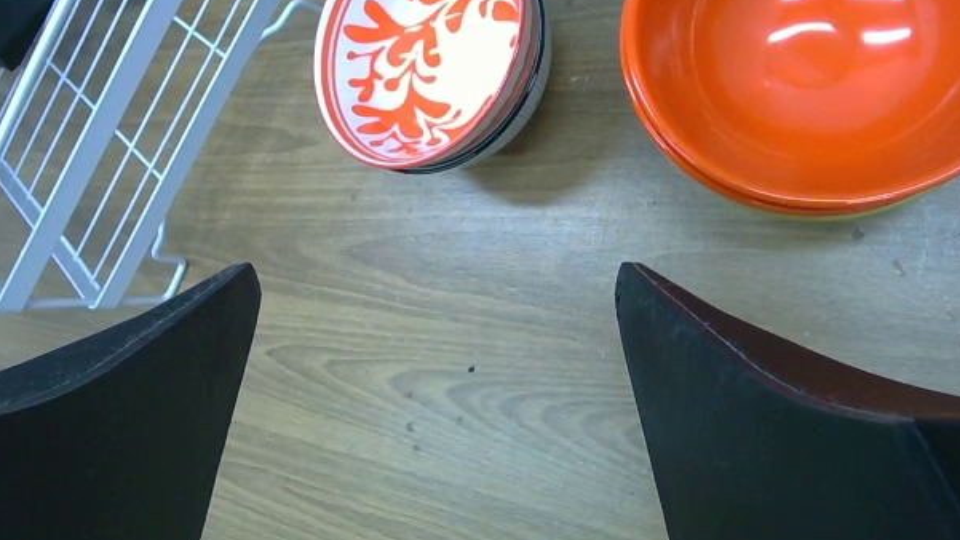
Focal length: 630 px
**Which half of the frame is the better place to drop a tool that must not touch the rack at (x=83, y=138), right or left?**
right

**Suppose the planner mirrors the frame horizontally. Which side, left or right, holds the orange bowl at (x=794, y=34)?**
left

